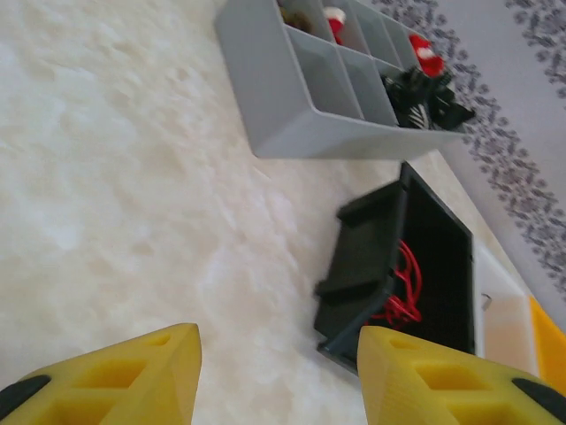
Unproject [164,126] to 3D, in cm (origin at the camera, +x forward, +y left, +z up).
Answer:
(26.5, 8.6, 6.8)

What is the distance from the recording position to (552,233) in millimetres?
577

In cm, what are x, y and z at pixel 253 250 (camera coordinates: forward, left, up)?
(27.9, 1.9, -2.8)

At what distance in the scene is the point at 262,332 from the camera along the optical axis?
0.847ft

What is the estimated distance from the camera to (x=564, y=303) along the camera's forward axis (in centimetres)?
63.1

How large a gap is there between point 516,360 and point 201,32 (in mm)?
461

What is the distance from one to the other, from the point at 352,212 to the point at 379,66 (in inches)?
6.24

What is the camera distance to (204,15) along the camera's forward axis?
0.336 meters

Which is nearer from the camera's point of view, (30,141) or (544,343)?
(30,141)

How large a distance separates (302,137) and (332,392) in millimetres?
211

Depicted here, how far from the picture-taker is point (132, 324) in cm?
20.5

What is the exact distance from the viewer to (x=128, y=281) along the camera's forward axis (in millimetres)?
212

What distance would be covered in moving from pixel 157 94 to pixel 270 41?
3.90 inches

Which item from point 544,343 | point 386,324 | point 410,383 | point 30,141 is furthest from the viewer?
point 544,343

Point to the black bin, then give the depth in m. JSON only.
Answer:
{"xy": [363, 266], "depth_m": 0.281}

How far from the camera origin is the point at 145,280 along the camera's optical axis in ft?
0.717

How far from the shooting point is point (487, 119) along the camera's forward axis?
1.757 ft

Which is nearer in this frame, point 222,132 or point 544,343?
point 222,132
